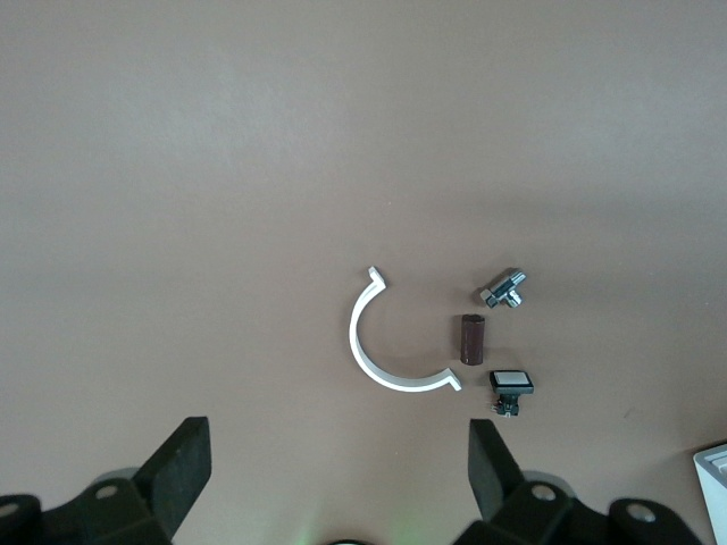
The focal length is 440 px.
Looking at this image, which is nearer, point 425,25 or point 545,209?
point 425,25

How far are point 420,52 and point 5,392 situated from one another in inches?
28.89

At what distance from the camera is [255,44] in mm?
500

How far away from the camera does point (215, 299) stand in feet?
1.92

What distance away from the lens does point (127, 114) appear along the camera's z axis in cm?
52.6

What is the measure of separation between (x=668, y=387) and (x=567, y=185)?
0.32m

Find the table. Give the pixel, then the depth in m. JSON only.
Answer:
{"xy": [337, 464], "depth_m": 0.645}

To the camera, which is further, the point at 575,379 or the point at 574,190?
the point at 575,379

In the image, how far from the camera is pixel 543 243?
54.9cm

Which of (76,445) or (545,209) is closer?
(545,209)

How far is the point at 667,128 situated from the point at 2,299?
0.87 m

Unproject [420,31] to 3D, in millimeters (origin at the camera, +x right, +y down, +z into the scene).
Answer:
(60, -276, 490)

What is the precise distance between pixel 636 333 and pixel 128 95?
70.4 cm

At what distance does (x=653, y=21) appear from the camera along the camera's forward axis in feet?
1.57

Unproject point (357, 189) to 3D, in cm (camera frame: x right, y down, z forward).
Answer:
(-1.2, -10.8, 54.0)

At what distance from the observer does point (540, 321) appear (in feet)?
1.89

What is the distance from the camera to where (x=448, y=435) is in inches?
24.63

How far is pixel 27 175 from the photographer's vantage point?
1.803 feet
